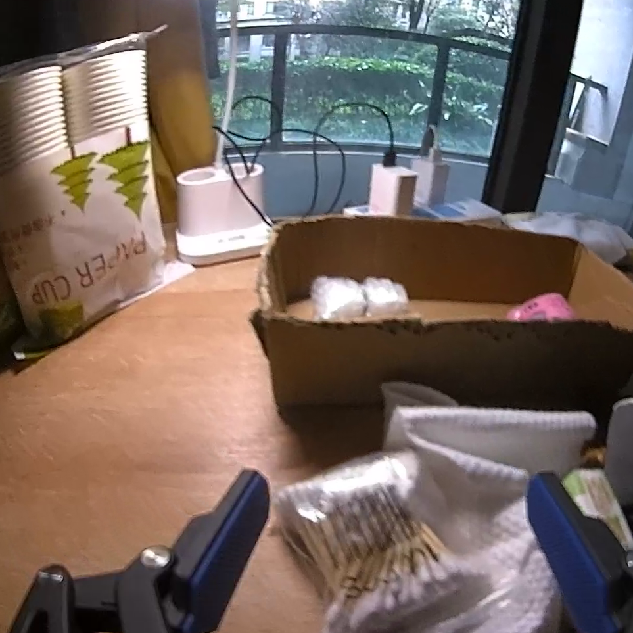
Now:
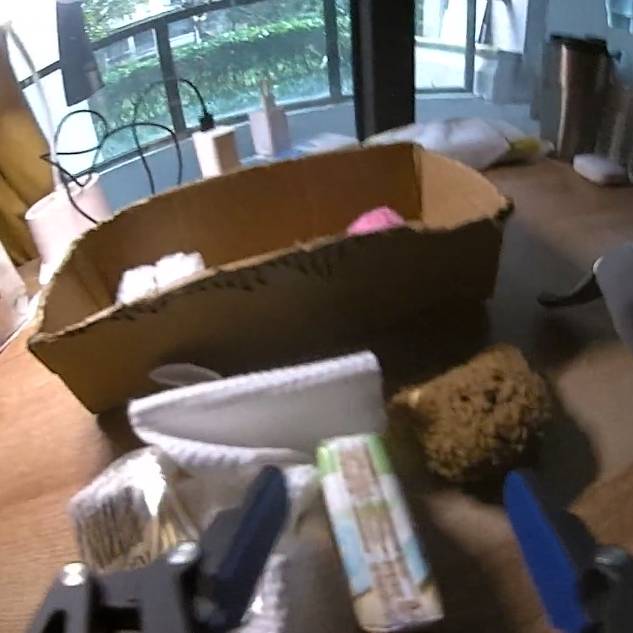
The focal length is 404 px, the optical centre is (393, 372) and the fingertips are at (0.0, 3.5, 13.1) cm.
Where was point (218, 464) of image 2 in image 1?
[495, 477]
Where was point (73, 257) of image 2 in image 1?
[275, 244]
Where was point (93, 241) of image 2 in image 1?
[289, 236]
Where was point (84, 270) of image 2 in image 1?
[278, 261]
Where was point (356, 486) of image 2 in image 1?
[598, 504]
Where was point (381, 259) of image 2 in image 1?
[582, 343]
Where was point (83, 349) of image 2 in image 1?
[313, 342]
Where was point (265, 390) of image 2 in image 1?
[523, 424]
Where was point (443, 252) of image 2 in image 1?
[614, 347]
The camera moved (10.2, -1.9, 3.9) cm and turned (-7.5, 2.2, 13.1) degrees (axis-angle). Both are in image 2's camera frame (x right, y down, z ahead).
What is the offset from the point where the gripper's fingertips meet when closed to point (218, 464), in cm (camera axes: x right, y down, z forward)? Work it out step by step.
In image 1: (495, 477)
Lens distortion: too large to triangulate
Depth ~ 12.5 cm
Right of the camera ~ -5.9 cm
Down from the camera ~ 3.1 cm
Offset = (right, down, depth) - fingertips = (-5.9, 3.1, 12.5) - (0.0, 3.5, 13.1) = (-5.9, -0.4, -0.6) cm
If I closed now, would that point be between the fingertips? no
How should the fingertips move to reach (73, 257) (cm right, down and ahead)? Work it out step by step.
In image 1: (275, 244)
Lens distortion: too large to triangulate
Depth ~ 19.4 cm
Right of the camera ~ -21.0 cm
Down from the camera ~ -7.6 cm
Offset = (right, down, depth) - fingertips = (-21.0, -7.6, 19.4) - (0.0, 3.5, 13.1) = (-21.0, -11.1, 6.3) cm
If I closed now, would that point be between the fingertips? no
